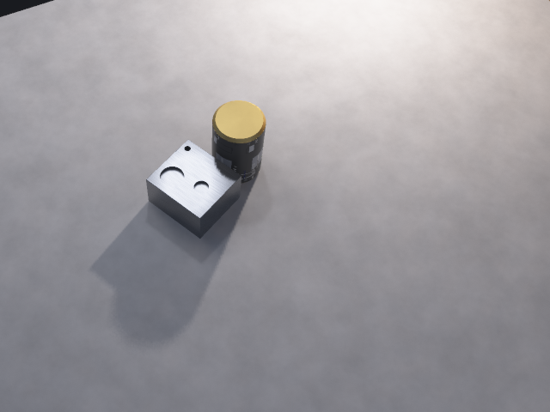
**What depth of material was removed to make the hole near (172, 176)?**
0.6 centimetres

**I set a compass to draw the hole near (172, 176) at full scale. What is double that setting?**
3.4 centimetres

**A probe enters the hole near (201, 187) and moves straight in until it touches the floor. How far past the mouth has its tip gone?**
0.5 centimetres

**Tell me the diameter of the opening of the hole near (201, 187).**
2.1 centimetres

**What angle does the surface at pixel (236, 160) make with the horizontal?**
90°

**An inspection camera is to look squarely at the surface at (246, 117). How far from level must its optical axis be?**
90°

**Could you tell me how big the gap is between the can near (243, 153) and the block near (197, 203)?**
0.5 centimetres

